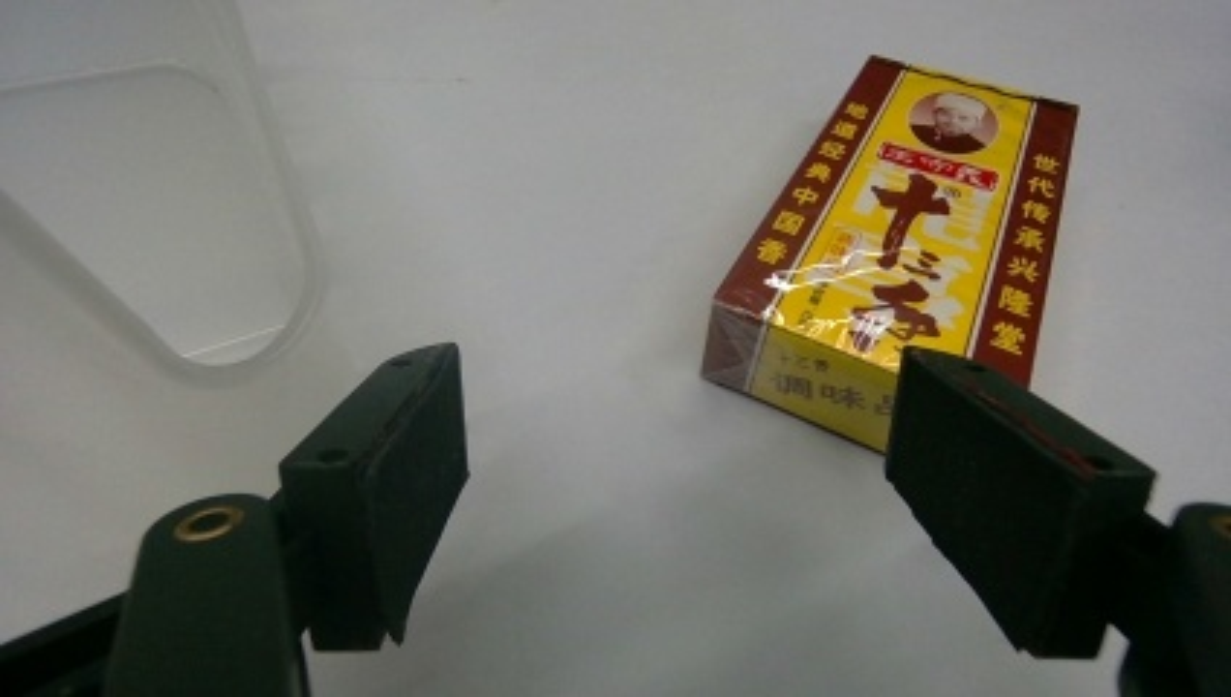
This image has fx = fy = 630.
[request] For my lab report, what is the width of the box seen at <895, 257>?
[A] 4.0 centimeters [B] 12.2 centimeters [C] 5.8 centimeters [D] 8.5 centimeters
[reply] [C] 5.8 centimeters
